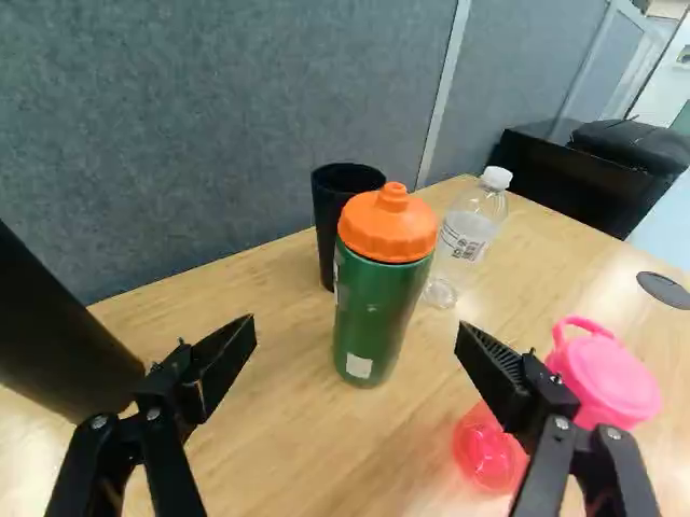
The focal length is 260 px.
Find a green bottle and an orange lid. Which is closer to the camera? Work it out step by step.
Green bottle: at (377, 307), depth ≈ 18.7 cm
Orange lid: at (388, 228), depth ≈ 15.7 cm
Compare the depths: 15.7 < 18.7
Closer to the camera: orange lid
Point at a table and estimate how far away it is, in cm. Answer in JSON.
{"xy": [291, 431], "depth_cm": 25.2}
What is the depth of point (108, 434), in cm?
9.4
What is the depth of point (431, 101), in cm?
55.7
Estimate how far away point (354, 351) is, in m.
0.23
